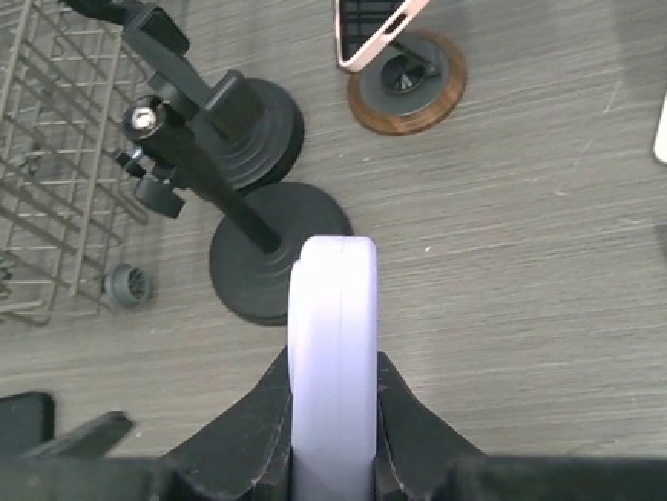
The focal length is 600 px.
viewer distance to pixel x=537, y=368	36.1 cm
distance from camera to pixel x=146, y=176	31.6 cm
line length pixel x=298, y=347 to pixel x=537, y=368	31.0 cm
foreground pick, pixel x=298, y=347 vs pixel x=66, y=175	Pixel x=298, y=347
pixel x=3, y=357 distance from lens	49.8 cm
depth excess of pixel x=54, y=178 over pixel x=276, y=405	45.7 cm
